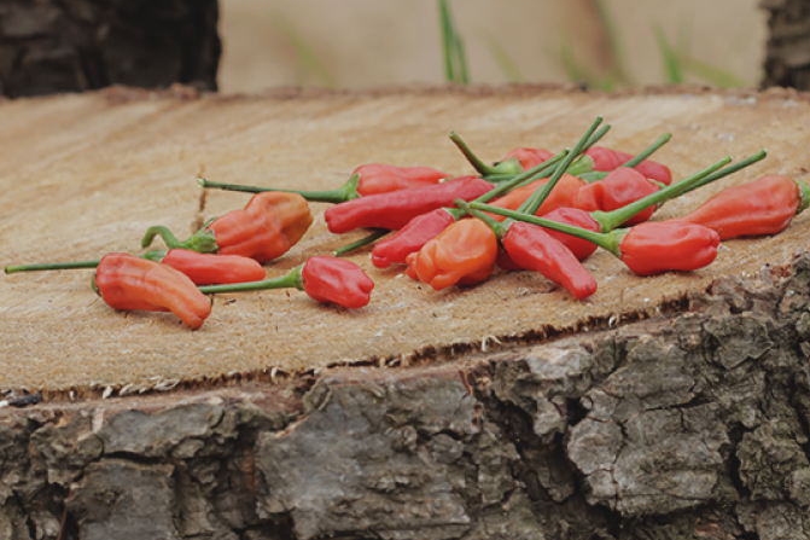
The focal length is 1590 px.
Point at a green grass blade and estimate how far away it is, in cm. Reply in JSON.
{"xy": [446, 15], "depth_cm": 75.4}
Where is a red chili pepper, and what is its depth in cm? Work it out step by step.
Pixel: (249, 228)
Edges: (143, 245), (312, 216)
Span in pixels = √((312 − 143)² + (245 − 216)²) = 171 px
True span ≈ 4.7 cm
Distance from the camera = focal length × true span / span in pixels = 1590 × 4.7 / 171 = 43.7 cm
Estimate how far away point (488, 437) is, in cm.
37.7
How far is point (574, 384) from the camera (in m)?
0.38
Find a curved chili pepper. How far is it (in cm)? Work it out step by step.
Pixel: (401, 204)
Edges: (327, 222), (491, 184)
Span in pixels = √((491 − 327)² + (222 − 184)²) = 168 px
True span ≈ 4.8 cm
Distance from the camera = focal length × true span / span in pixels = 1590 × 4.8 / 168 = 45.4 cm
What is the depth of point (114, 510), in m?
0.38
